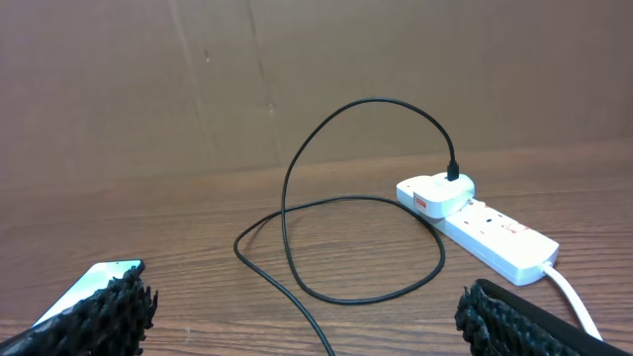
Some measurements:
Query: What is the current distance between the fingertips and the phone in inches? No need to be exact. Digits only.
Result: 17
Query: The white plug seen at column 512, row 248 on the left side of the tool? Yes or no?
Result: no
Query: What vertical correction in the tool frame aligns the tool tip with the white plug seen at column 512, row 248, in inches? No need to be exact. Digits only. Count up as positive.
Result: -5
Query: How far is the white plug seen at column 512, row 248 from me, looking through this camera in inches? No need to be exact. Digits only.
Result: 12
